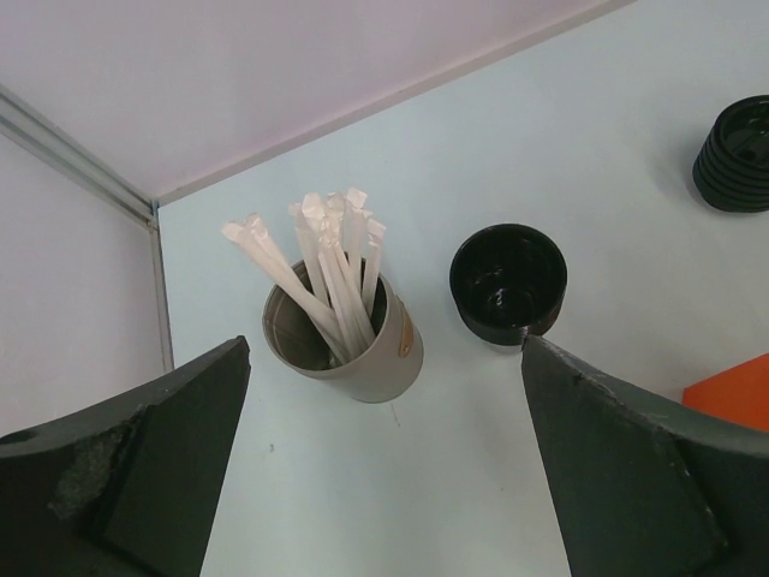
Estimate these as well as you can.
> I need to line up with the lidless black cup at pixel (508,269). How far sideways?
Right by 11.1 centimetres.
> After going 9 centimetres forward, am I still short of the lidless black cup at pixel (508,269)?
Yes.
